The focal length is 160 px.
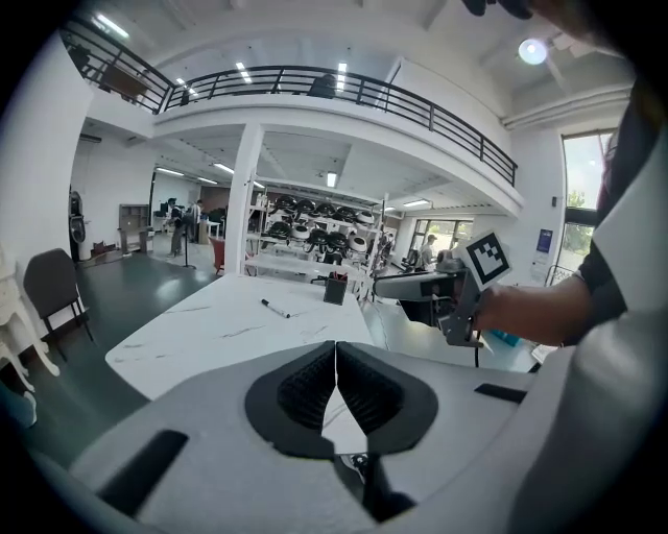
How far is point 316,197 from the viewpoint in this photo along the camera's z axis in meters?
2.92

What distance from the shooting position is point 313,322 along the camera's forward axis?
54.1cm

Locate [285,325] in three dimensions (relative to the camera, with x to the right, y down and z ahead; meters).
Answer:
(-0.159, 0.207, 0.491)

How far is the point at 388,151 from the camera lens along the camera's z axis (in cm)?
201.4

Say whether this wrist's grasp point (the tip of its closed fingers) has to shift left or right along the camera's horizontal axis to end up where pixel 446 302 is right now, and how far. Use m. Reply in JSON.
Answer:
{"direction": "right", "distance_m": 0.152}

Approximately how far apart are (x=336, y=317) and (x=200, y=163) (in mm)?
5726

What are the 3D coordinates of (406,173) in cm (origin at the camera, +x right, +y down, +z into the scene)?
(166.6, -205.6, 313.0)

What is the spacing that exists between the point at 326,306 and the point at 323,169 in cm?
429.4

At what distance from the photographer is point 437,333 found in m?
1.95

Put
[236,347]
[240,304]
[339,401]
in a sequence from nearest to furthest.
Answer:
[339,401], [236,347], [240,304]

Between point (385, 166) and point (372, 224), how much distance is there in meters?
1.79

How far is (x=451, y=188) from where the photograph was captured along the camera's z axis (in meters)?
3.04

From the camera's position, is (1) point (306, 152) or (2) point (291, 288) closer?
(2) point (291, 288)

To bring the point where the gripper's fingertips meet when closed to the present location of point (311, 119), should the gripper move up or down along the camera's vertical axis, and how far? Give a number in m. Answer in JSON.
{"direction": "up", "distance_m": 2.045}

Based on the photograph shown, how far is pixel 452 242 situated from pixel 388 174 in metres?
3.08

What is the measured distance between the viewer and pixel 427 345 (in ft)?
5.41

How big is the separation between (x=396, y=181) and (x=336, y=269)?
2933 millimetres

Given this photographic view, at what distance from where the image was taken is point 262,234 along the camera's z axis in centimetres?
222.9

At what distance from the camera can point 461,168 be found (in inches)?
77.39

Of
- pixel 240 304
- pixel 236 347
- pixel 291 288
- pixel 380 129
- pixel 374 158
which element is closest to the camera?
pixel 236 347

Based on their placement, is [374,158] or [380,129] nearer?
[380,129]

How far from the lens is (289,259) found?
116.80 inches

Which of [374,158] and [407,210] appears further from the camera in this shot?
[407,210]

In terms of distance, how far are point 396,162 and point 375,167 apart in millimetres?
591

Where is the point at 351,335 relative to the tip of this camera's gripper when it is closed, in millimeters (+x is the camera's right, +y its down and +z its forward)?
(52, 192, 398)

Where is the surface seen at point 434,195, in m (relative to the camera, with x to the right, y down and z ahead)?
(2.865, -1.930, 3.822)

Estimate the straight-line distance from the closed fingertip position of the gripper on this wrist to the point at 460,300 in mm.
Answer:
165
